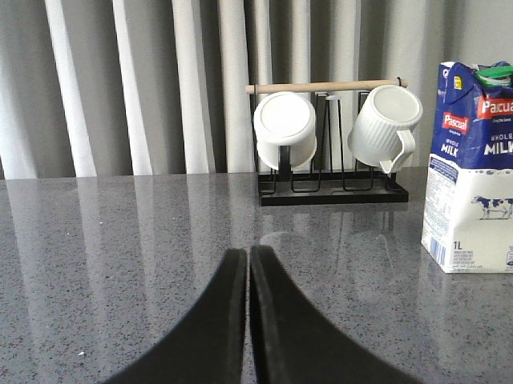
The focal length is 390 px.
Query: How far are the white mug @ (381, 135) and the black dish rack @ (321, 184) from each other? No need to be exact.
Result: 6 in
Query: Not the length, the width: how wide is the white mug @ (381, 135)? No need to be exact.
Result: 3 in
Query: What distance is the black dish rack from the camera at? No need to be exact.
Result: 26 in
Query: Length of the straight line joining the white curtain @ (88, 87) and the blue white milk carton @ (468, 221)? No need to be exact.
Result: 26 in
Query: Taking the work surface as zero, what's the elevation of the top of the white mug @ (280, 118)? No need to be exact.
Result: 6 in
